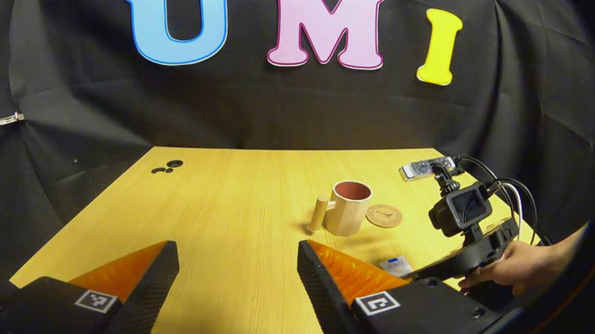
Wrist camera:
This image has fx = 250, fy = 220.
is the surface at (x=322, y=21) nearer to camera compared to the pale yellow wood-grain desktop at (x=227, y=215)
=> no
How far is the draped black cloth wall at (x=242, y=108) from me, looking through this camera? (in inches)
=> Estimated at 27.3 in.
Work out how far the surface at (x=348, y=31) is from the camera's viewpoint. (in inches)
=> Its depth is about 23.1 in.
Can you tell how far the surface at (x=334, y=194) is from the camera? (in inches)
=> The camera is 17.8 in from the surface at (x=334, y=194).
Between the surface at (x=334, y=194) and the pale yellow wood-grain desktop at (x=227, y=215), what's the distance? (in inches)
=> Somewhere around 8.7 in.
How far does the draped black cloth wall at (x=242, y=108) sit from the surface at (x=282, y=25)? (in inches)
=> Estimated: 11.9 in.
